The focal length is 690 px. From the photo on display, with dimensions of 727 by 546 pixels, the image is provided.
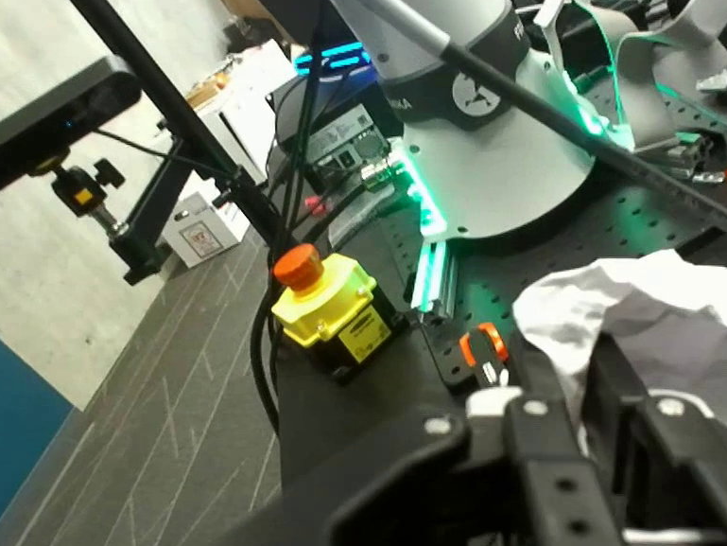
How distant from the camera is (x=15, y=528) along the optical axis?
2.202 m

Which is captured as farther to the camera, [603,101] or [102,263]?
[102,263]

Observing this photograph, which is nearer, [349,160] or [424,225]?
[424,225]

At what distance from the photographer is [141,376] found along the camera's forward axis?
258.0 cm

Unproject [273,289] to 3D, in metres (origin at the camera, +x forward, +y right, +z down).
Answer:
(0.670, -0.084, 0.015)

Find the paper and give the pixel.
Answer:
[719, 325]

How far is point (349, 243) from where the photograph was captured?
0.756m

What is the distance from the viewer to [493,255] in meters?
0.590

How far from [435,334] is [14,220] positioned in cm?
235.5

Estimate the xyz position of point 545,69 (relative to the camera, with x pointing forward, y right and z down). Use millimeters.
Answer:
(533, 143, -160)

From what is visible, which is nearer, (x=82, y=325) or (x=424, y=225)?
(x=424, y=225)

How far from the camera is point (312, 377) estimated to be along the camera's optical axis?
0.622m

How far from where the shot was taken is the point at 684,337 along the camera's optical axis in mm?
153

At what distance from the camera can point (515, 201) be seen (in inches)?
21.90

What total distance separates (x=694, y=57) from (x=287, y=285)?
0.440m

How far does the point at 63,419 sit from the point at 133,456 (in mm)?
454

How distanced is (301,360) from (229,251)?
252.8cm

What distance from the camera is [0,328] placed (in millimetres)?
2364
